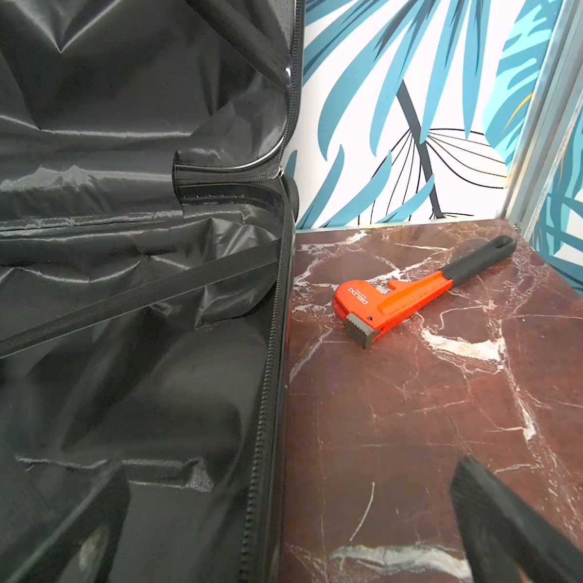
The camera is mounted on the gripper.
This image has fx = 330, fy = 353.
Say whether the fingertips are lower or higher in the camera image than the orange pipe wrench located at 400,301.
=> Lower.
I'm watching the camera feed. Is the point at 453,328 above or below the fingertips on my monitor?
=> Above.
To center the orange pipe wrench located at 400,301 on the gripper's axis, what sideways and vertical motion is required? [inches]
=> 4.0 inches to the right and 2.3 inches down.
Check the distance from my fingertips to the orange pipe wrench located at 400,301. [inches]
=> 9.3 inches.
